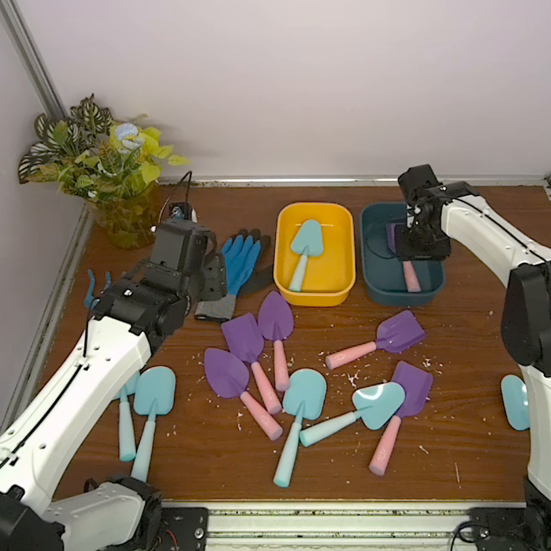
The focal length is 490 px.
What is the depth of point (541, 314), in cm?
57.7
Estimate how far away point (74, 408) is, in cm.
45.2
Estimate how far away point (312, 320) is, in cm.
99.1
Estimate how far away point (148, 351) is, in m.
0.535
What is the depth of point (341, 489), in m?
0.793
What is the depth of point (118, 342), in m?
0.505
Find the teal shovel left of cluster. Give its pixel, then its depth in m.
(309, 240), 1.105 m
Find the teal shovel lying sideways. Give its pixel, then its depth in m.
(375, 403), 0.876 m
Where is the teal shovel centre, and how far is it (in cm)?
(302, 400), 88.1 cm
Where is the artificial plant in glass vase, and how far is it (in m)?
(116, 164), 0.997 m
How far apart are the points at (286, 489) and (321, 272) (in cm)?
42.4
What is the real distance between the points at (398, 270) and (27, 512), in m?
0.791
